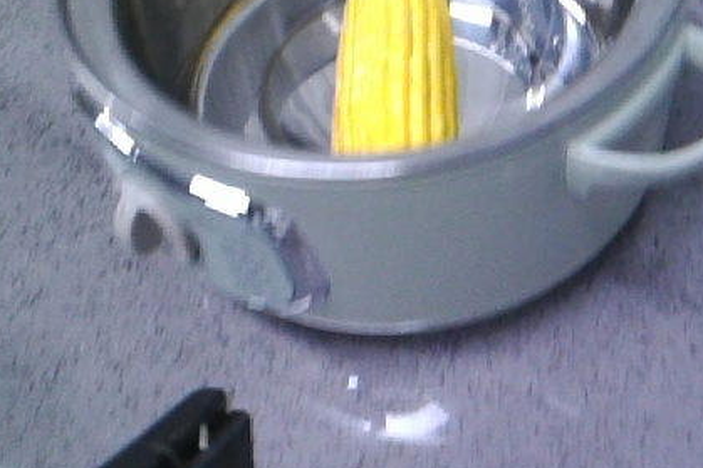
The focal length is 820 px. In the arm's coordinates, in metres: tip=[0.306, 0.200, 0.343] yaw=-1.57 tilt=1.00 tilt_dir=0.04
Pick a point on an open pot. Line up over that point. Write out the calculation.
Open pot: at (452, 235)
Spot straight below the gripper: below the image
Error right in the image ~ -0.016 m
Error up in the image ~ 0.118 m
Image right, in the arm's axes = (cos(yaw), sin(yaw)) = (cos(-1.57), sin(-1.57)) = (0.001, -1.000)
Image up, in the arm's axes = (-sin(yaw), cos(yaw)) = (1.000, 0.001)
Move = error right * image right + error up * image up = -0.016 * (0.001, -1.000) + 0.118 * (1.000, 0.001) = (0.118, 0.016) m
New position = tip + move = (0.306, 0.200) + (0.118, 0.016) = (0.424, 0.216) m
Distance to move = sqrt(0.118**2 + 0.016**2) = 0.119 m
Lined up before the move (within 0.02 m)? 0.119 >= 0.02, so no
